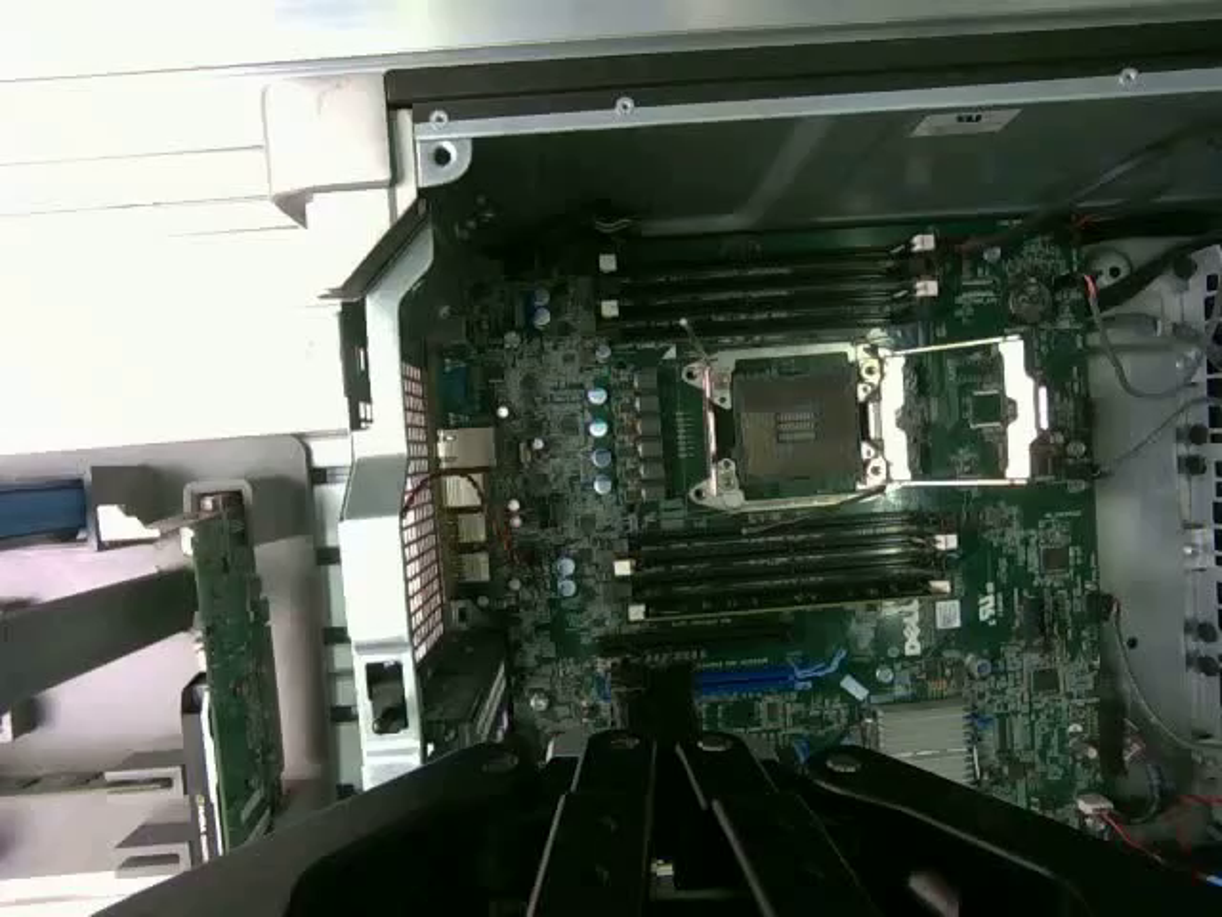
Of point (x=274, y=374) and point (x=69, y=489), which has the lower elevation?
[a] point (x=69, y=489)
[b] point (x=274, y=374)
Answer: b
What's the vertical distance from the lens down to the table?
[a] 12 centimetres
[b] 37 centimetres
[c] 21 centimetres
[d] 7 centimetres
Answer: b
